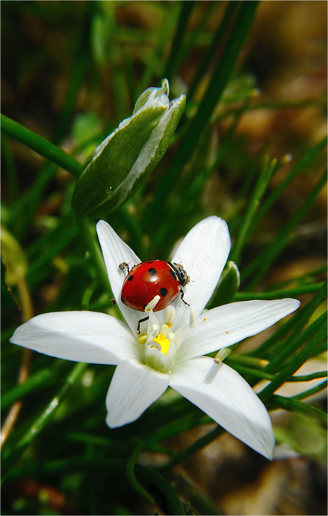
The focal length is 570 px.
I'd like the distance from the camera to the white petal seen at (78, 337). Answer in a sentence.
From the viewpoint of this photo, the white petal seen at (78, 337) is 2.4 inches away.
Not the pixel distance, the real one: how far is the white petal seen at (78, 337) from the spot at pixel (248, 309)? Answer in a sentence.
The Euclidean distance from the white petal seen at (78, 337) to the spot at pixel (248, 309) measures 0.8 inches.
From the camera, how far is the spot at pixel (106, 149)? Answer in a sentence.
The range from the camera to the spot at pixel (106, 149) is 2.6 inches.
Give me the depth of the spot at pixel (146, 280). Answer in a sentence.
In camera coordinates, the spot at pixel (146, 280) has a depth of 2.7 inches.
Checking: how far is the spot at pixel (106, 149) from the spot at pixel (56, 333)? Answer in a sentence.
Going straight from the spot at pixel (106, 149) to the spot at pixel (56, 333) covers 0.9 inches.
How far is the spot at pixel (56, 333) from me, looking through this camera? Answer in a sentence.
Seen from the camera, the spot at pixel (56, 333) lies at a depth of 2.4 inches.
